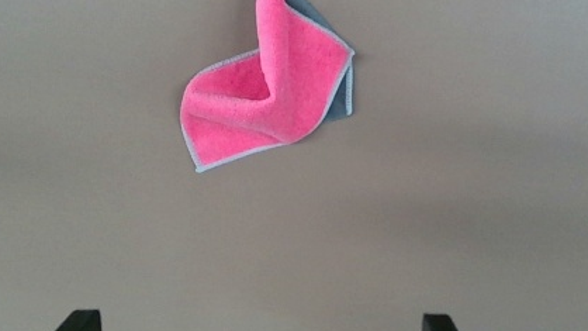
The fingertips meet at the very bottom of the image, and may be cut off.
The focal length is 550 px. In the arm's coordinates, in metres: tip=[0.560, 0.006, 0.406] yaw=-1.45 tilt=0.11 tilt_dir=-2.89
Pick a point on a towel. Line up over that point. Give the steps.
Towel: at (258, 102)
Spot straight below the gripper: (282, 103)
Gap right in the picture ≈ -0.024 m
Gap up in the picture ≈ -0.001 m
Picture right, in the arm's axes = (cos(yaw), sin(yaw)) = (cos(-1.45), sin(-1.45)) = (0.121, -0.993)
Picture up, in the arm's axes = (-sin(yaw), cos(yaw)) = (0.993, 0.121)
Move = gap right × picture right + gap up × picture up = -0.024 × (0.121, -0.993) + (-0.001) × (0.993, 0.121) = (-0.004, 0.024) m
New position = tip + move = (0.560, 0.006) + (-0.004, 0.024) = (0.556, 0.030) m
Distance to move = √((-0.004)² + 0.024²) = 0.024 m
Lined up before moving (within 0.02 m)? 0.024 ≥ 0.02, so no
